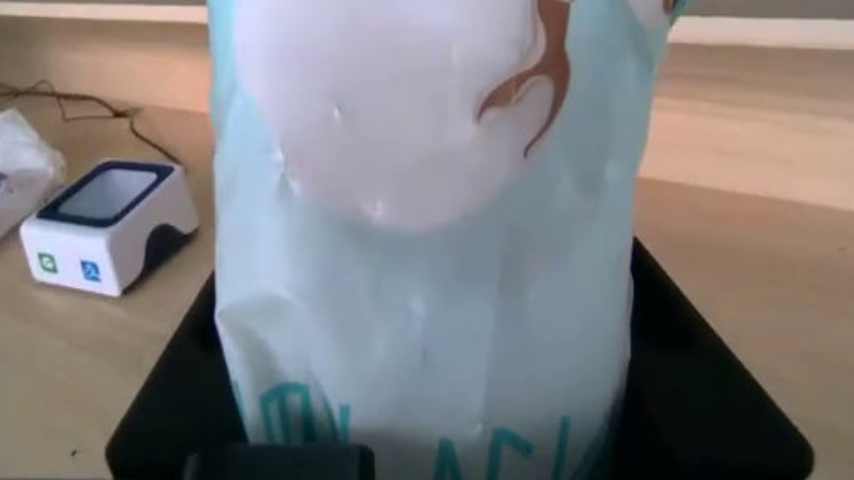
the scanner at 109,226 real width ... 9.6 centimetres.
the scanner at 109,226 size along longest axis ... 14.0 centimetres.
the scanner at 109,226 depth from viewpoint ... 40.8 centimetres.
